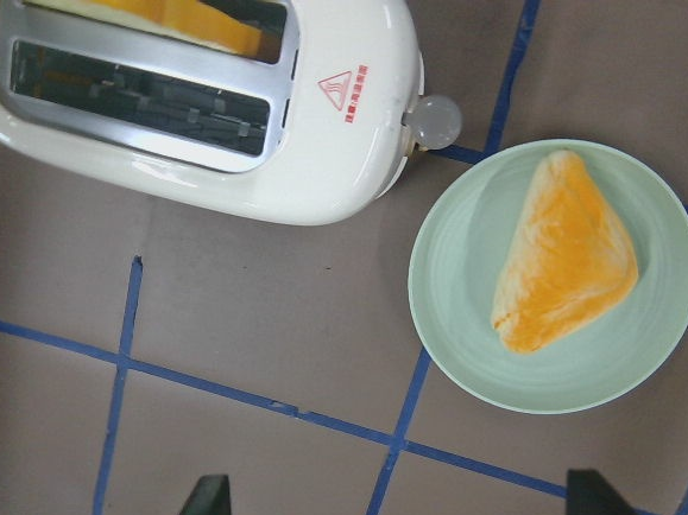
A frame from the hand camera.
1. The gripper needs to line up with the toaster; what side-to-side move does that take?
Lining my fingers up with the toaster takes a sideways move of 40 mm to the left.
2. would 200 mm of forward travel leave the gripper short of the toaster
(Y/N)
N
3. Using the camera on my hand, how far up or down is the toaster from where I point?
The gripper's vertical error to the toaster, expressed in its own frame, is 121 mm up.
